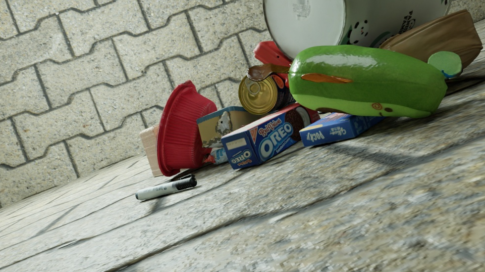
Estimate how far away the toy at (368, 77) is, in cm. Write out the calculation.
Edges: (247, 73), (447, 86)
True span parallel to the image plane: about 25.3 cm
Span in the image = sqrt((447 - 247)^2 + (86 - 73)^2) = 200 px
Focal length: about 450 px
Depth = focal length * true span / span in the image = 450 * 25.3 / 200 = 56.9 cm
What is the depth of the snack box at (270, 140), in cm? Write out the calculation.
Edges: (227, 157), (318, 114)
True span parallel to the image plane: about 16.3 cm
Span in the image = sqrt((318 - 227)^2 + (157 - 114)^2) = 101 px
Depth = focal length * true span / span in the image = 450 * 16.3 / 101 = 72.6 cm
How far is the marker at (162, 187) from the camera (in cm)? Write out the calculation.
Edges: (135, 198), (196, 179)
True span parallel to the image plane: about 9.9 cm
Span in the image = sqrt((196 - 135)^2 + (198 - 179)^2) = 64 px
Depth = focal length * true span / span in the image = 450 * 9.9 / 64 = 69.6 cm
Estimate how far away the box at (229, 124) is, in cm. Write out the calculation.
Edges: (202, 141), (264, 115)
True span parallel to the image plane: about 12.7 cm
Span in the image = sqrt((264 - 202)^2 + (141 - 115)^2) = 67 px
Depth = focal length * true span / span in the image = 450 * 12.7 / 67 = 85.3 cm
